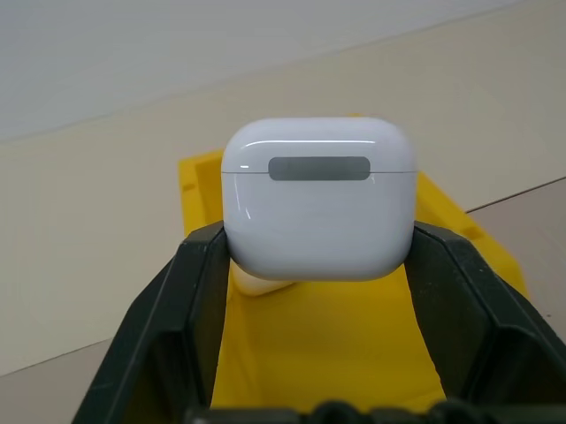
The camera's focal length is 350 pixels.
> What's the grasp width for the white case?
around 4.8 cm
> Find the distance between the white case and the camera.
around 8.6 cm
